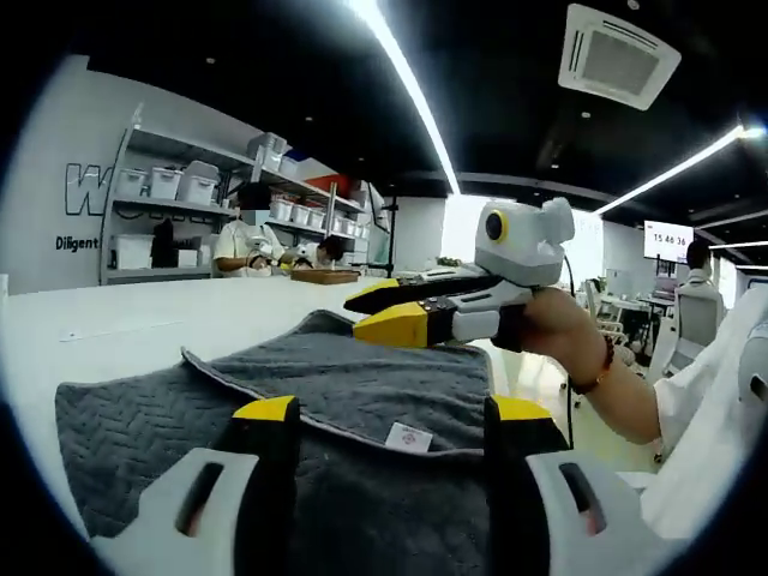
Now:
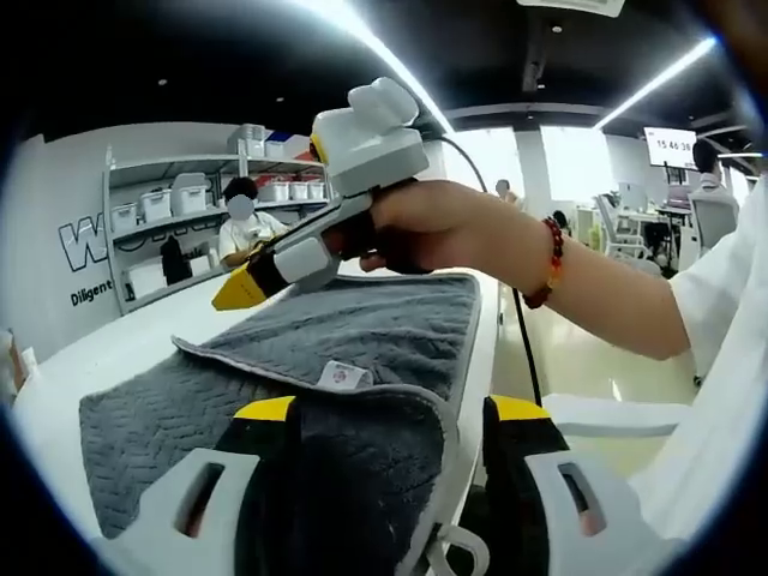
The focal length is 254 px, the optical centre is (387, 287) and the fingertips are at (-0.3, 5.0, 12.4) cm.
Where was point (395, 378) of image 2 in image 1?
[445, 442]
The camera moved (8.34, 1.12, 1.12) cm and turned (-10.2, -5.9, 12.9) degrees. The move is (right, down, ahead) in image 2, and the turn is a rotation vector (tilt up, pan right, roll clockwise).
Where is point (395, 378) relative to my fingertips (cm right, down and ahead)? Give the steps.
In image 1: (445, 442)
Lens distortion: too large to triangulate
Estimated depth ~ 18.1 cm
Right of the camera ~ 0.6 cm
Down from the camera ~ 6.8 cm
Offset = (right, down, depth) - fingertips = (0.6, 6.8, 18.1) - (-0.3, 5.0, 12.4) = (0.9, 1.8, 5.7) cm
Is that point where the fingertips would close? no
